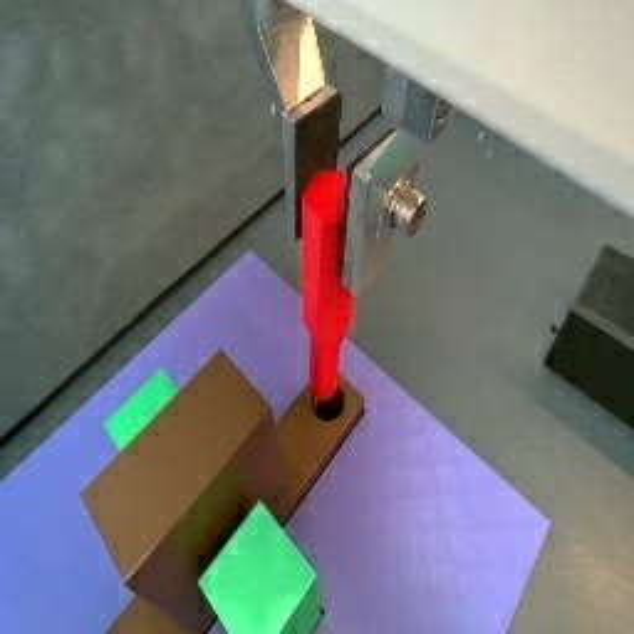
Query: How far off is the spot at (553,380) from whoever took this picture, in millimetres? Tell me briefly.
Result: Approximately 289 millimetres.
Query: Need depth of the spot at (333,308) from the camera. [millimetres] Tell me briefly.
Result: Maybe 161 millimetres.
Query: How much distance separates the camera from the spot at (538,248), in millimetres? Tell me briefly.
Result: About 358 millimetres from the camera.
